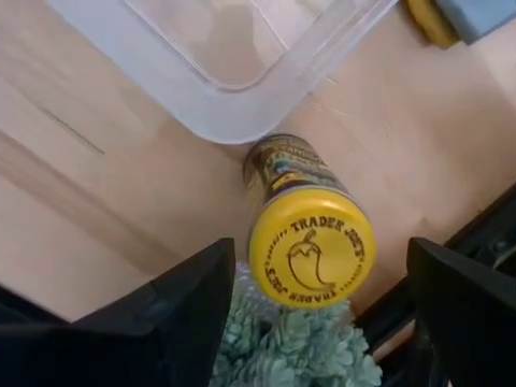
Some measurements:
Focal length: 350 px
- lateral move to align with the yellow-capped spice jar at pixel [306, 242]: 0.6 cm to the left
